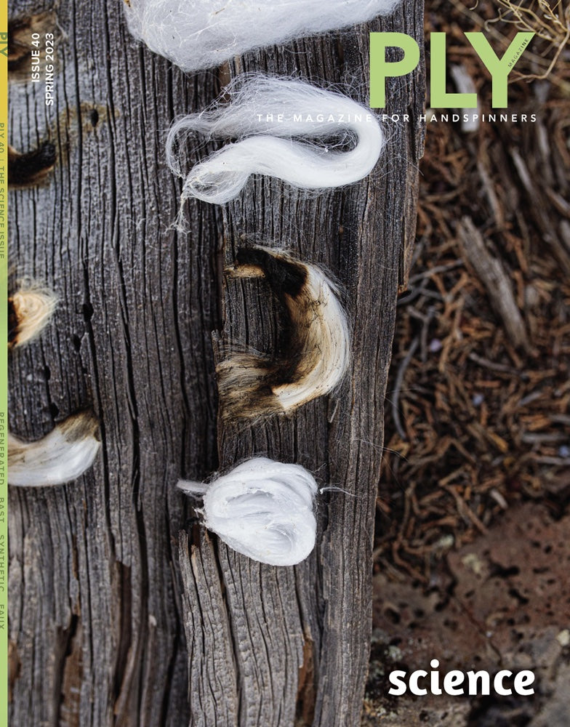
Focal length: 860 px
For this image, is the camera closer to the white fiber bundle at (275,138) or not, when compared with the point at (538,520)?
yes
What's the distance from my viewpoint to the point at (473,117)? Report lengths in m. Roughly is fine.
Its depth is about 0.61 m.
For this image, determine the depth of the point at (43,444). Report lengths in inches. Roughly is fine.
Close to 20 in.
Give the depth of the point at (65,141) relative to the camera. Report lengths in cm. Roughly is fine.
Close to 51 cm.
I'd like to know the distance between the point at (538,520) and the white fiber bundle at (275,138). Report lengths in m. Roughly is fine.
Approximately 0.32 m.
